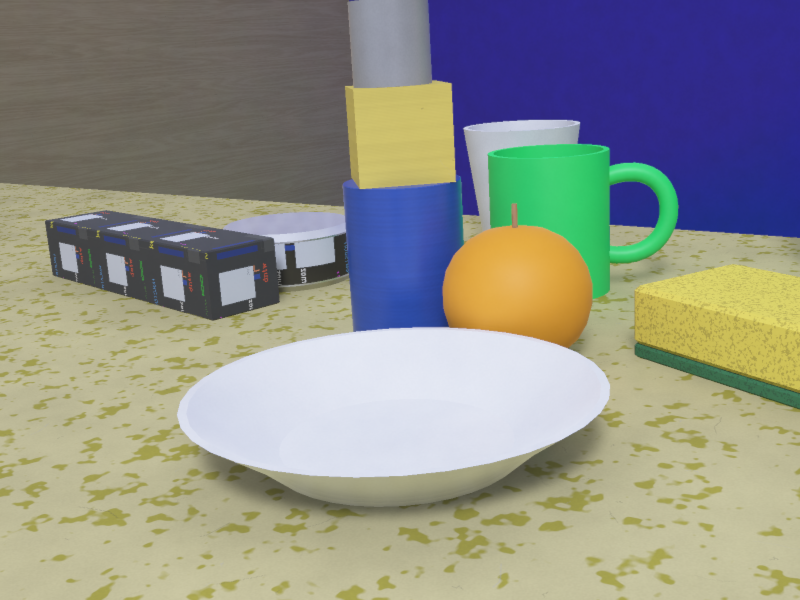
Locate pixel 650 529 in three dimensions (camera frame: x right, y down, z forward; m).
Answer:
(0.072, 0.066, 0.291)

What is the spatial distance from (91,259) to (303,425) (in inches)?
12.25

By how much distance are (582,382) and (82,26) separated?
11.433 feet

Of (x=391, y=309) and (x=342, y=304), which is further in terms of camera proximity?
(x=342, y=304)

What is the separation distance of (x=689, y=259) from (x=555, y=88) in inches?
128.67

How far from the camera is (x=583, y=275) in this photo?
1.386 ft

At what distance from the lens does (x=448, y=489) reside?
1.007ft

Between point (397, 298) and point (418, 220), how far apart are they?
3.7cm

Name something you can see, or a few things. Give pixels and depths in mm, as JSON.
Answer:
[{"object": "cylinder", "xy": [401, 252], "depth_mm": 451}, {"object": "plate", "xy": [394, 411], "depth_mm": 384}]

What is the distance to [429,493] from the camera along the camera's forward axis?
306 mm

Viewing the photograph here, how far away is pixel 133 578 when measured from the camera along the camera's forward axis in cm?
28.1

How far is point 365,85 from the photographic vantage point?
1.464 feet

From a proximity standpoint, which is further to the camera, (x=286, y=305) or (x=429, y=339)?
(x=286, y=305)

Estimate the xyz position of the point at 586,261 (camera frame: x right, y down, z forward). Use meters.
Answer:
(0.099, -0.020, 0.534)

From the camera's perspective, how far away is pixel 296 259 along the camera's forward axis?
590 mm

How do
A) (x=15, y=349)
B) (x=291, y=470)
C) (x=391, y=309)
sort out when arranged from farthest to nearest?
(x=15, y=349)
(x=391, y=309)
(x=291, y=470)

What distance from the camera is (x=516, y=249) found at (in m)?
0.41

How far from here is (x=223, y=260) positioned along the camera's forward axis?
1.778ft
